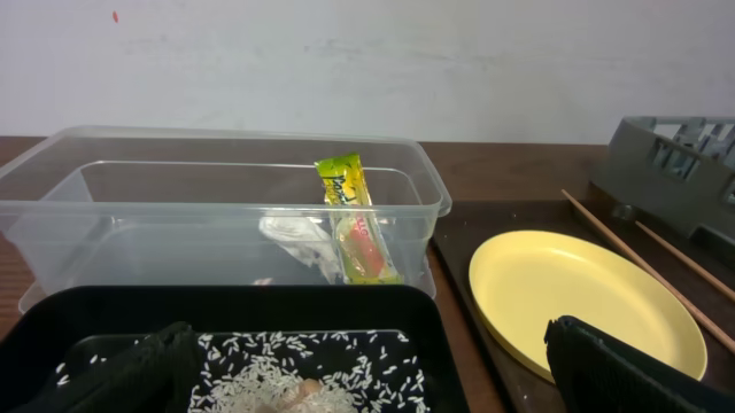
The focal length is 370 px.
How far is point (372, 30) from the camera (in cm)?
53.0
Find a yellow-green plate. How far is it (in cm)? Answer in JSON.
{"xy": [544, 275], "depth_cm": 36.4}
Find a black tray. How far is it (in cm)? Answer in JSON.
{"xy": [90, 319], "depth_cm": 25.8}
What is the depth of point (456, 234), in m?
0.415
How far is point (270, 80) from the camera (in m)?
0.543
